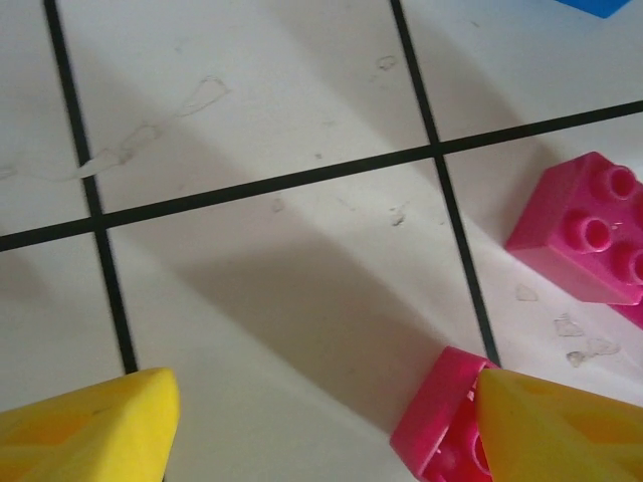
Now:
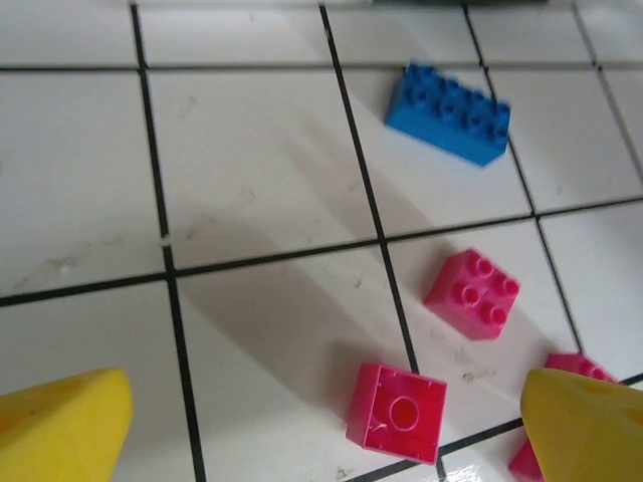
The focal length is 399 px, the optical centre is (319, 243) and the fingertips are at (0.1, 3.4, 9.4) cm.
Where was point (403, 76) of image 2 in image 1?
out of view
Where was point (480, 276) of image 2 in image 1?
[613, 200]
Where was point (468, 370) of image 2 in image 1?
[576, 346]
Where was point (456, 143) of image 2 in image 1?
out of view
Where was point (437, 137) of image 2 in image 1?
out of view
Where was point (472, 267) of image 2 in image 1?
[597, 185]
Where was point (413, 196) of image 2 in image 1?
[489, 69]
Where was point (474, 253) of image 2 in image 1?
[600, 161]
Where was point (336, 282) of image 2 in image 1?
[361, 221]
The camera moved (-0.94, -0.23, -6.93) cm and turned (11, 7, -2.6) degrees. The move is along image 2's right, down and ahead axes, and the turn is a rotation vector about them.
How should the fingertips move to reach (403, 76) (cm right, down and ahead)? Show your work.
Match in image 1: out of view, so can't triangulate
Depth ≈ 21.0 cm
Right of the camera = (x - centre x) * depth / focal length = (403 - 319) * 21.0 / 399 = 4.4 cm
Down from the camera = (y - centre y) * depth / focal length = (76 - 243) * 21.0 / 399 = -8.8 cm
Offset = (right, down, depth) - fingertips = (4.4, -8.8, 21.0) - (0.1, 3.4, 9.4) = (4.3, -12.2, 11.6) cm
Is that point where the fingertips would close? no
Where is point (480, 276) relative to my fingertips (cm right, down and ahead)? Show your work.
Match in image 1: (613, 200)
Lens distortion: small
Corrected for the turn = (613, 200) rotated by (-11, -7, 2.6) degrees = (544, 289)
Parallax in x = 544 - 480 = 64 px
Pixels from centre = 544 - 319 = 225 px
Depth = (focal length * move right - pixels from centre * move ahead) / parallax = (399 * (-0.94) - 225 * (-6.93)) / 64 = (-375.06 - (-1559.25)) / 64 = 1184.19 / 64 = 18.5 cm
Right of the camera = (x - centre x) * depth / focal length = (480 - 319) * 18.5 / 399 = 7.5 cm
Down from the camera = (y - centre y) * depth / focal length = (276 - 243) * 18.5 / 399 = 1.5 cm
Offset = (right, down, depth) - fingertips = (7.5, 1.5, 18.5) - (0.1, 3.4, 9.4) = (7.4, -1.9, 9.1) cm
Is that point where the fingertips would close? no
